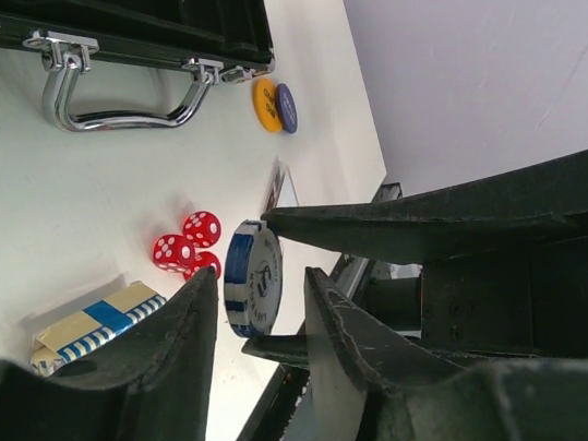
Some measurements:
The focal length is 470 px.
Operator: Please compute the straight-line distance between the spot at pixel (487, 34) and the spot at pixel (396, 176). In inches, please. Format: JSON
Robot: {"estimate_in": 10.1}
Operator: farther from camera: the spot at pixel (311, 262) than the spot at pixel (487, 34)? Format: JSON
Robot: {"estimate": false}
Operator: Depth reading at the spot at pixel (507, 20), in inches? Format: JSON
Robot: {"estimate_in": 26.6}
Operator: I'm trying to tell which is farther from the camera, the spot at pixel (570, 239) or the spot at pixel (396, 176). Format: JSON
Robot: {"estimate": "spot at pixel (396, 176)"}
Operator: How much distance separates the camera from the spot at pixel (133, 306), in inches? Format: JSON
Robot: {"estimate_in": 8.7}
Operator: Give me the depth of the spot at pixel (266, 345). In inches, please. Format: JSON
Robot: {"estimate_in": 5.9}
Operator: how far away is the spot at pixel (133, 306) from the spot at pixel (311, 262)
In inches, please. Format: JSON
Robot: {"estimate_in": 10.2}
